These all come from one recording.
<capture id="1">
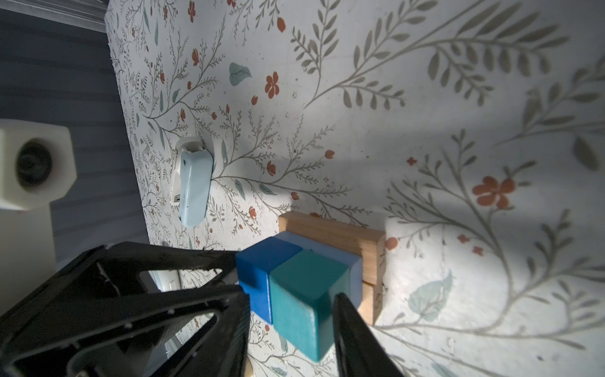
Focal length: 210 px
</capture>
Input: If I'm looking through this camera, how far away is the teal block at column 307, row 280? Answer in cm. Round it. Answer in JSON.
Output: {"answer_cm": 10}
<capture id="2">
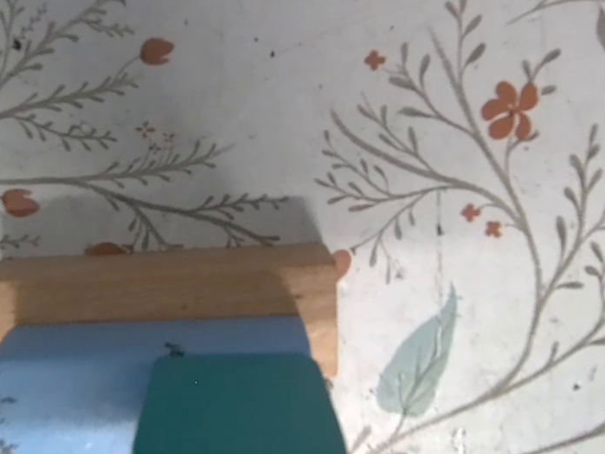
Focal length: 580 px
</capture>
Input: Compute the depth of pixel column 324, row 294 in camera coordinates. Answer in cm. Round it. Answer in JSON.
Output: {"answer_cm": 13}
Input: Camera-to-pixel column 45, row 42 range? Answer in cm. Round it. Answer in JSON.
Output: {"answer_cm": 12}
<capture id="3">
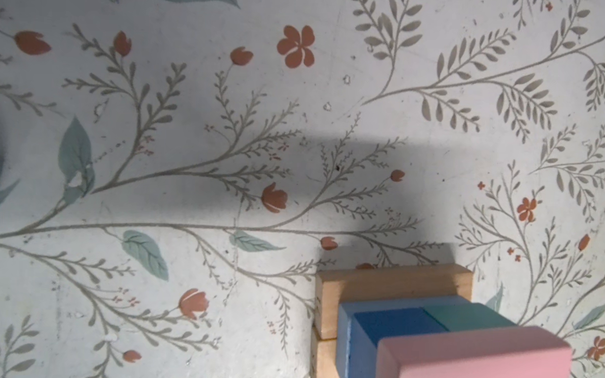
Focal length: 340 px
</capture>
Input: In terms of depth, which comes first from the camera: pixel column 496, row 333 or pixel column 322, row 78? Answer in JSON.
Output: {"answer": "pixel column 496, row 333"}
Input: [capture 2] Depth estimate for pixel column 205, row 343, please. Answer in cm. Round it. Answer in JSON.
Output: {"answer_cm": 11}
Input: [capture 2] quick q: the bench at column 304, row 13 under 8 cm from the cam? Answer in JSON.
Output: {"answer": false}
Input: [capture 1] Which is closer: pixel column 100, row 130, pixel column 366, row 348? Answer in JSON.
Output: {"answer": "pixel column 366, row 348"}
